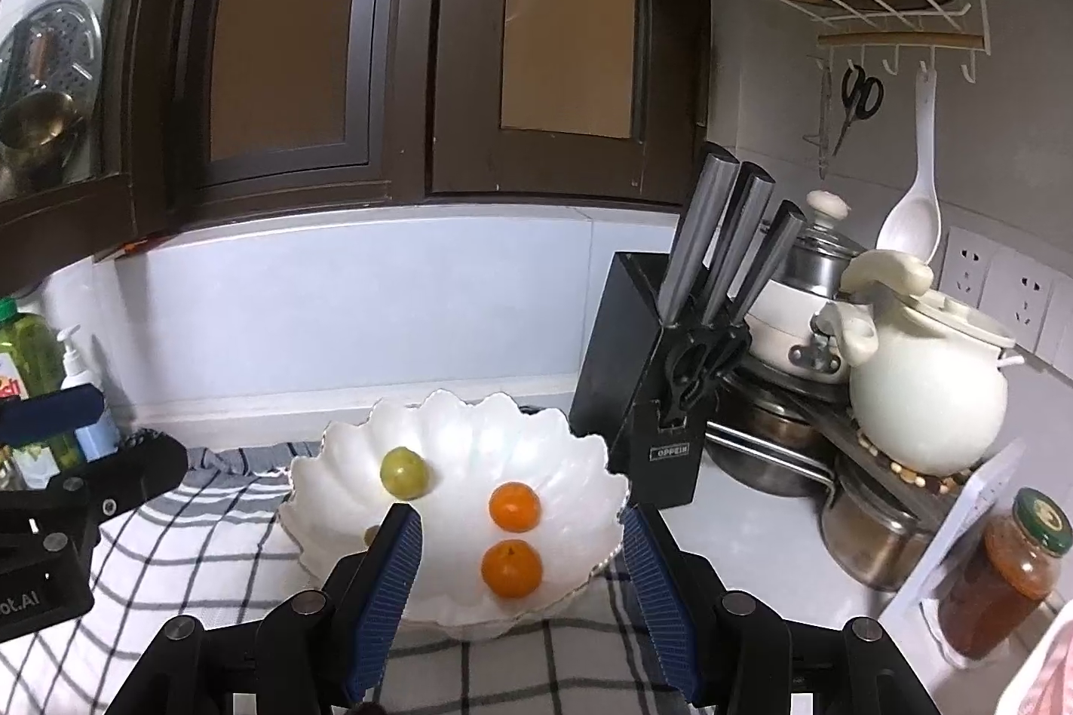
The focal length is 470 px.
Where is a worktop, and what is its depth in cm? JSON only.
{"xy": [765, 510], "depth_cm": 43.2}
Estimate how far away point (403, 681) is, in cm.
26.5
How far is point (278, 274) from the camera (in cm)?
42.7
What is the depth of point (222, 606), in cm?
29.1
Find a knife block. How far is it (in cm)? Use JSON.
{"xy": [656, 397], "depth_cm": 38.7}
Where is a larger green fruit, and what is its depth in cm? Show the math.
Location: (403, 473)
Edges: (384, 455), (424, 495)
Size in the image = sqrt((424 - 384)^2 + (495 - 455)^2) = 57 px
Real size ≈ 5.2 cm
Depth = focal length * real size / size in the image = 470 * 5.2 / 57 = 42.9 cm
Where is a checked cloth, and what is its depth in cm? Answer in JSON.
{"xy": [215, 548], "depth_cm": 34.5}
